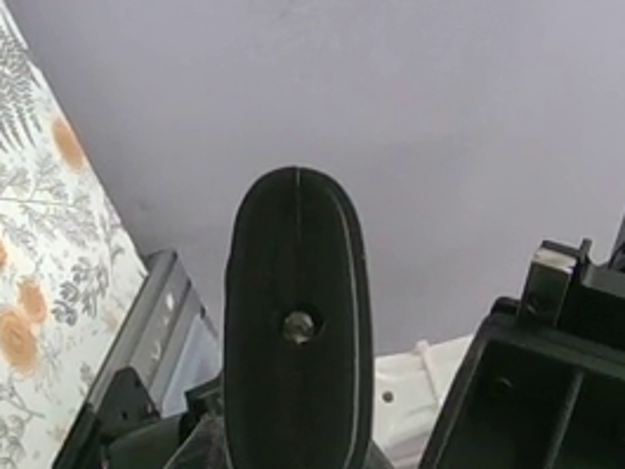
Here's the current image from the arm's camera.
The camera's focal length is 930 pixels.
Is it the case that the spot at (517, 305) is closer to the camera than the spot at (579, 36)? yep
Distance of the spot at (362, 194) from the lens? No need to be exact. 790 millimetres
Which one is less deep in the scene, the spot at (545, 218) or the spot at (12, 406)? the spot at (12, 406)
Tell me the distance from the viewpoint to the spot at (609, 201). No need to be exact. 788 millimetres
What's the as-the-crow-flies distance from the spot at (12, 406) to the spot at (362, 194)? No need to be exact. 379 millimetres
